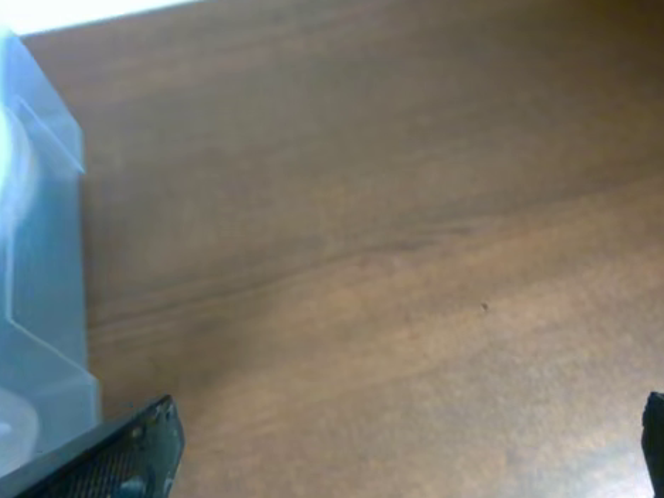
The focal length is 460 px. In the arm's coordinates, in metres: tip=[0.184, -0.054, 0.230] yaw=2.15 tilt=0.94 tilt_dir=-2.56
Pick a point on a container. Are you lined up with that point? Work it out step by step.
Container: pixel (26, 391)
Where the gripper would land, going straight down: (399, 482)
Gap right in the image ≈ -0.209 m
Gap up in the image ≈ 0.039 m
Image right, in the arm's axes = (cos(yaw), sin(yaw)) = (cos(2.15), sin(2.15)) = (-0.547, 0.837)
Image up, in the arm's axes = (-sin(yaw), cos(yaw)) = (-0.837, -0.547)
Move = gap right * image right + gap up * image up = -0.209 * (-0.547, 0.837) + 0.039 * (-0.837, -0.547) = (0.082, -0.196) m
Target = tip + move = (0.184, -0.054) + (0.082, -0.196) = (0.266, -0.250) m
Distance to move = sqrt(0.082^2 + (-0.196)^2) = 0.212 m
Lined up (within 0.02 m)? 0.212 >= 0.02, so no
